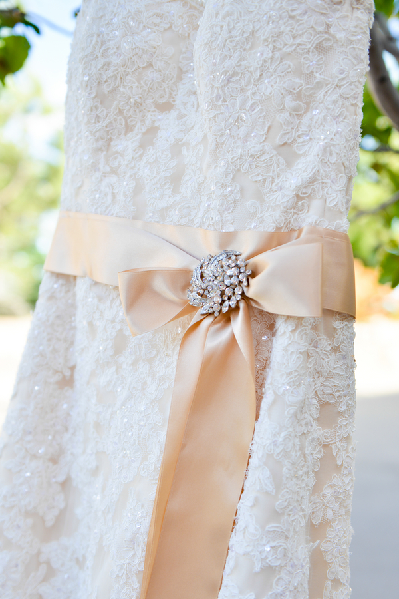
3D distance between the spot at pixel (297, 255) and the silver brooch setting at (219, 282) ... 76 mm.
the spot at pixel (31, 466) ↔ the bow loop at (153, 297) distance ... 263 mm.
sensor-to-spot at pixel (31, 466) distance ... 646 mm.
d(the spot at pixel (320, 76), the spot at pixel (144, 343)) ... 299 mm.
